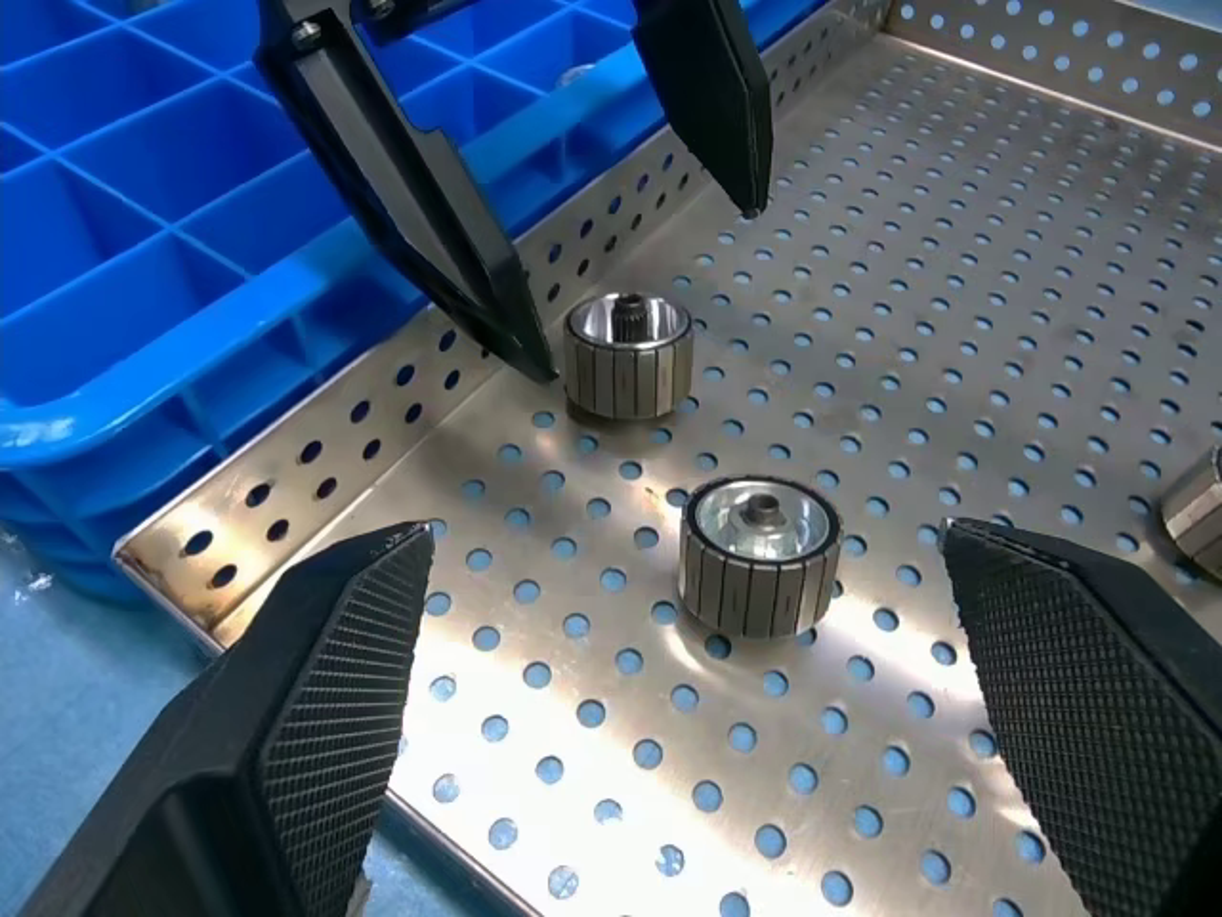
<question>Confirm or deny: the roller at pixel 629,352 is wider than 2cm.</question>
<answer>Yep</answer>
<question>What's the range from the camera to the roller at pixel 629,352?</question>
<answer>The camera is 21.2cm from the roller at pixel 629,352.</answer>
